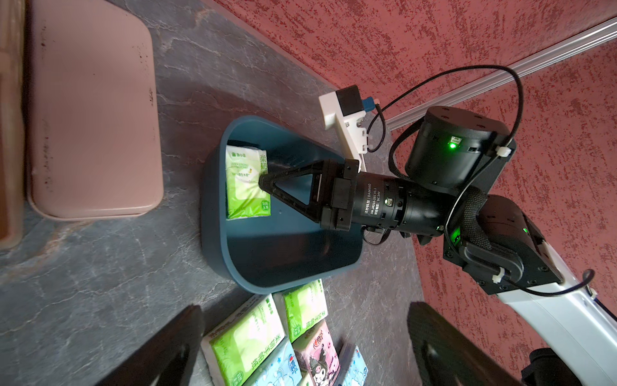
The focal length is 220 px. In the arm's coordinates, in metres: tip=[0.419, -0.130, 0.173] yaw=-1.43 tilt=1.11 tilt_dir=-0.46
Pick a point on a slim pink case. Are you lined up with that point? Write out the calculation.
Slim pink case: pixel (95, 173)
Spot straight below the gripper: (173, 297)
Error right in the picture ≈ -0.076 m
Error up in the picture ≈ 0.078 m
Picture right, in the arm's axes = (cos(yaw), sin(yaw)) = (cos(-1.43), sin(-1.43)) = (0.140, -0.990)
Picture up, in the arm's axes = (-sin(yaw), cos(yaw)) = (0.990, 0.140)
Move = error right × picture right + error up × picture up = -0.076 × (0.140, -0.990) + 0.078 × (0.990, 0.140) = (0.067, 0.086) m
New position = tip + move = (0.419, -0.130) + (0.067, 0.086) = (0.486, -0.044) m
Distance to move = √(0.067² + 0.086²) = 0.109 m
Lined up (within 0.02 m)? 0.109 ≥ 0.02, so no
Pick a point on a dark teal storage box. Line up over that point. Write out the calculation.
Dark teal storage box: pixel (275, 252)
Spot straight below the gripper: (173, 297)
Error right in the picture ≈ 0.113 m
Error up in the picture ≈ 0.046 m
Picture right, in the arm's axes = (cos(yaw), sin(yaw)) = (cos(-1.43), sin(-1.43)) = (0.140, -0.990)
Picture up, in the arm's axes = (-sin(yaw), cos(yaw)) = (0.990, 0.140)
Move = error right × picture right + error up × picture up = 0.113 × (0.140, -0.990) + 0.046 × (0.990, 0.140) = (0.061, -0.105) m
New position = tip + move = (0.419, -0.130) + (0.061, -0.105) = (0.480, -0.235) m
Distance to move = √(0.061² + (-0.105)²) = 0.121 m
Lined up already (within 0.02 m)? 0.121 ≥ 0.02, so no
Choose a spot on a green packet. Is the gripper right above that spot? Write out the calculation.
Green packet: pixel (236, 346)
Spot straight below the gripper: (173, 297)
Error right in the picture ≈ 0.052 m
Error up in the picture ≈ -0.040 m
Picture right, in the arm's axes = (cos(yaw), sin(yaw)) = (cos(-1.43), sin(-1.43)) = (0.140, -0.990)
Picture up, in the arm's axes = (-sin(yaw), cos(yaw)) = (0.990, 0.140)
Move = error right × picture right + error up × picture up = 0.052 × (0.140, -0.990) + (-0.040) × (0.990, 0.140) = (-0.032, -0.057) m
New position = tip + move = (0.419, -0.130) + (-0.032, -0.057) = (0.387, -0.187) m
Distance to move = √((-0.032)² + (-0.057)²) = 0.065 m
Lined up (within 0.02 m)? 0.065 ≥ 0.02, so no
